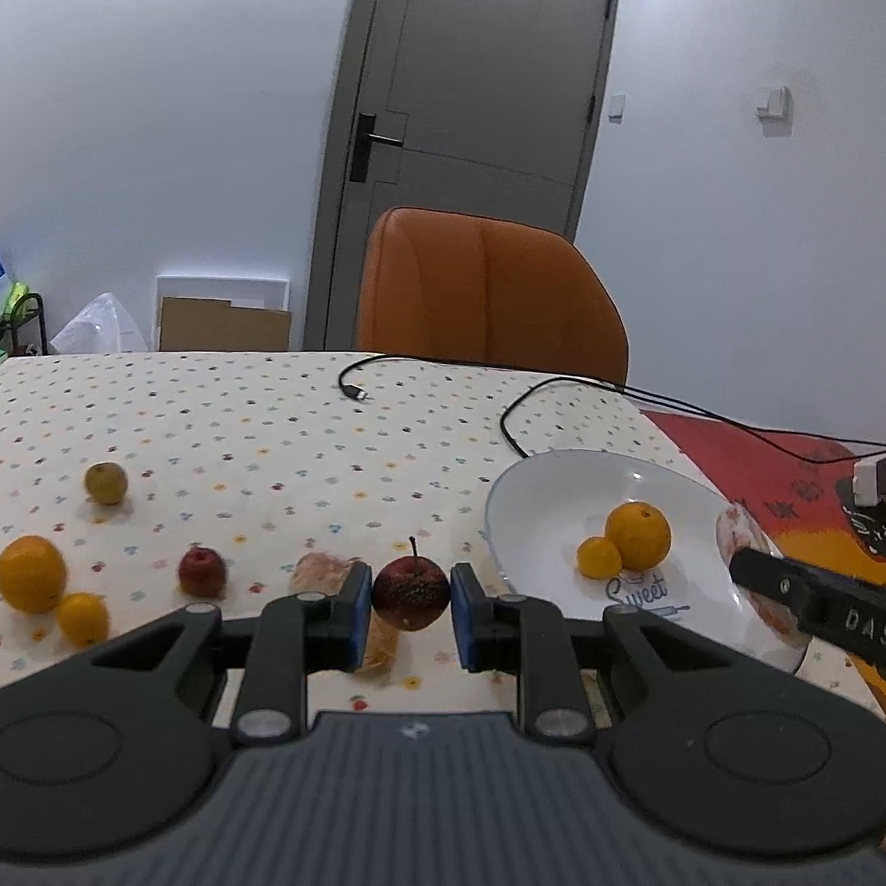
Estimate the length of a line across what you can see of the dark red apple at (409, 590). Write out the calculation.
Actual size ≈ 2.1 cm
Opposite edges: (384, 567), (439, 617)
Apparent size = √((439 − 384)² + (617 − 567)²) = 74 px
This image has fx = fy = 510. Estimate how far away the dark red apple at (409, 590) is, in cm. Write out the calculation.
Distance from the camera = focal length × actual size ÷ apparent size = 510 × 2.1 ÷ 74 = 14.5 cm
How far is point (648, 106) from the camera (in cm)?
114.6
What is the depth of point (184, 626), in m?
0.085
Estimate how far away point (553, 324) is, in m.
0.746
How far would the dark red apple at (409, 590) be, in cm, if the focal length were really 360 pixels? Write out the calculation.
Distance from the camera = focal length × actual size ÷ apparent size = 360 × 2.1 ÷ 74 = 10.2 cm
